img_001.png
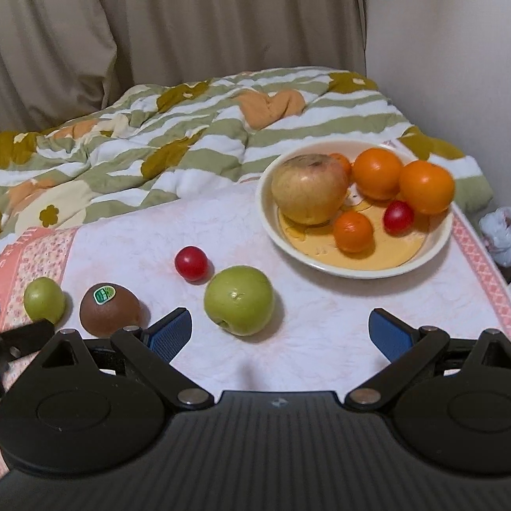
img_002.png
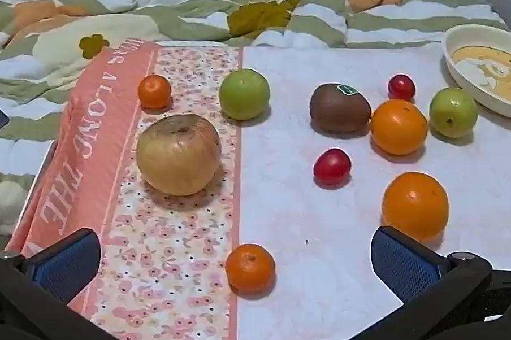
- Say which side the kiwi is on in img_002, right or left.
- Right.
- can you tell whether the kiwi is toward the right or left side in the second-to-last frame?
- Left.
